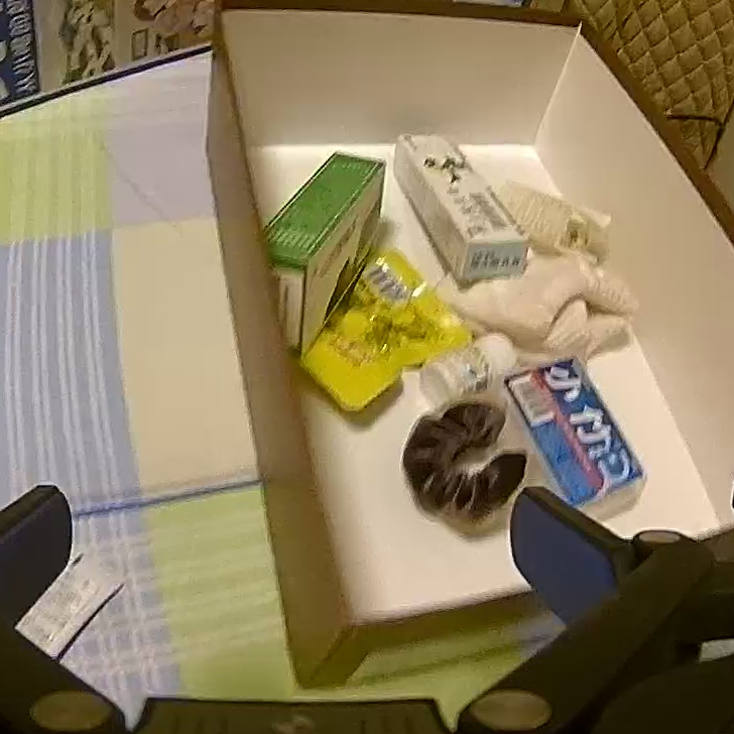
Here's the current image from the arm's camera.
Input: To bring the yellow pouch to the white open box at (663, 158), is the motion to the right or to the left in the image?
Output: right
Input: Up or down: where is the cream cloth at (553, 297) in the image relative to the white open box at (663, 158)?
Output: down
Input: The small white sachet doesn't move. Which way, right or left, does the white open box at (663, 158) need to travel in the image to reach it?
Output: left
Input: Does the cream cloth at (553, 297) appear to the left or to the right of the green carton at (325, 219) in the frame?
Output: right
